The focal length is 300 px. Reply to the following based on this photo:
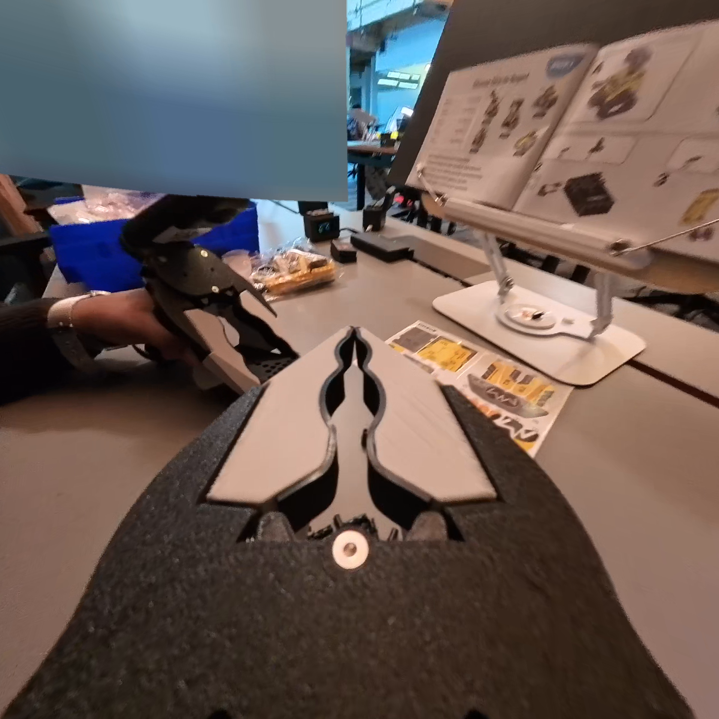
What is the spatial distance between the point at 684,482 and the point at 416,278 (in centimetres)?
40.5

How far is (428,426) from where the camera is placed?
3.22 inches

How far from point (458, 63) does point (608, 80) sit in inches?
7.81

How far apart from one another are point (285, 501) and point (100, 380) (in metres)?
0.352

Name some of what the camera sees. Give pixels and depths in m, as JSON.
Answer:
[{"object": "blue bin", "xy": [97, 249], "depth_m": 0.422}, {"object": "open instruction booklet", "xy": [583, 128], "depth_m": 0.249}]

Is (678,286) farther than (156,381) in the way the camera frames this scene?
No

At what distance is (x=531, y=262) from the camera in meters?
2.134

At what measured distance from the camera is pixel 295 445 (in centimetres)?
7.6

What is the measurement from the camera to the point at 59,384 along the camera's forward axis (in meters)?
0.305

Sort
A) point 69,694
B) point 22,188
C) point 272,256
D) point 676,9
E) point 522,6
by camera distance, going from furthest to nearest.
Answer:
point 22,188 → point 272,256 → point 522,6 → point 676,9 → point 69,694

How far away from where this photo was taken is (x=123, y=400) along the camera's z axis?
28.9 centimetres

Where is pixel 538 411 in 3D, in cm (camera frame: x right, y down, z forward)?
(16.8, 4.9, 28.3)

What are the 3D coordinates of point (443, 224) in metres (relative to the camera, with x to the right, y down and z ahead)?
(0.800, -1.294, 2.884)

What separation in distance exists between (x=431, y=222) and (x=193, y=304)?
2.660 metres

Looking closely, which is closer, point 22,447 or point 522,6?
point 22,447

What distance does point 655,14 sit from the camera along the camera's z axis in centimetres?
21.6

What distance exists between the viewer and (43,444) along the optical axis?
0.247 metres

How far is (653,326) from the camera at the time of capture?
0.404 metres
